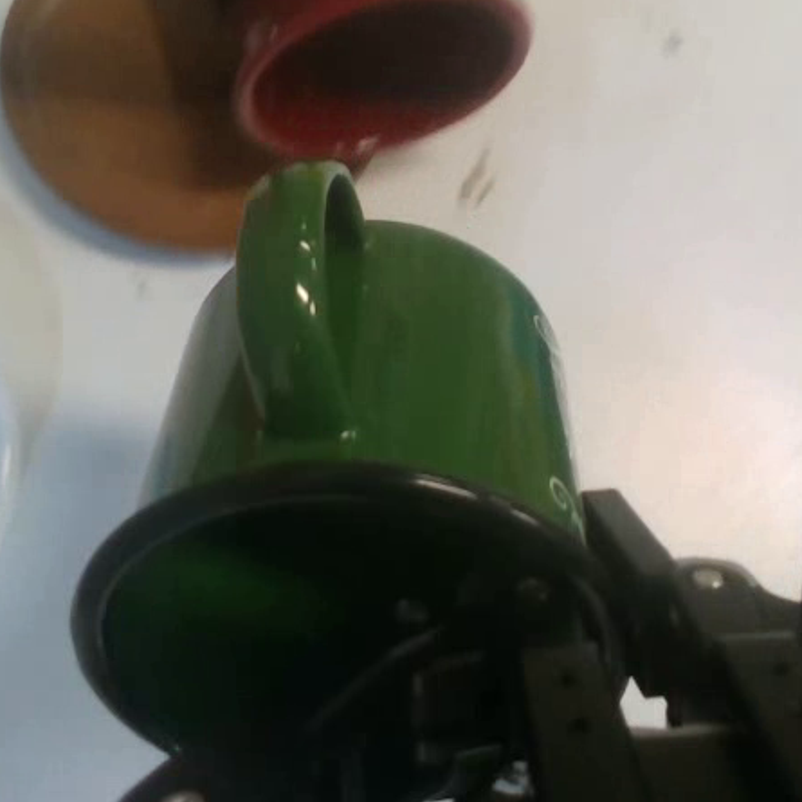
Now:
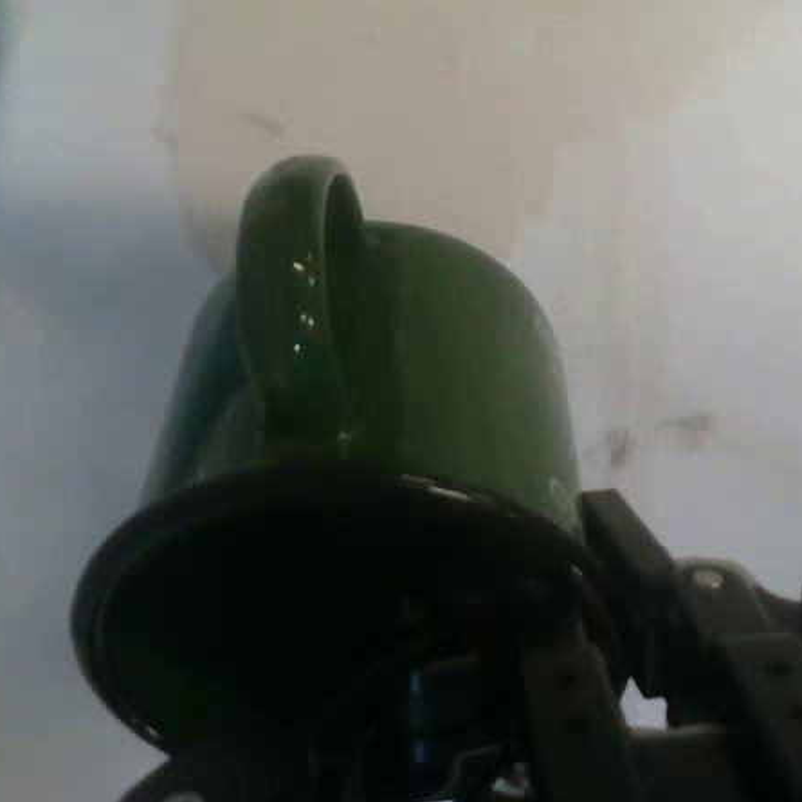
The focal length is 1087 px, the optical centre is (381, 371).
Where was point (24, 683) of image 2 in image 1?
out of view
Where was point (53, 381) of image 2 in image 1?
[18, 744]
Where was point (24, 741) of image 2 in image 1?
out of view
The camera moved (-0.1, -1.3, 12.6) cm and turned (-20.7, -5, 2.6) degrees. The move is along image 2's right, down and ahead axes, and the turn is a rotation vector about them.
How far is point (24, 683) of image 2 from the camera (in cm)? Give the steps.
Same point in image 1: out of view, so can't triangulate
Depth: about 31.4 cm
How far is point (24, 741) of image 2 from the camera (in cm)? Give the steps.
Same point in image 1: out of view, so can't triangulate
Depth: about 31.8 cm
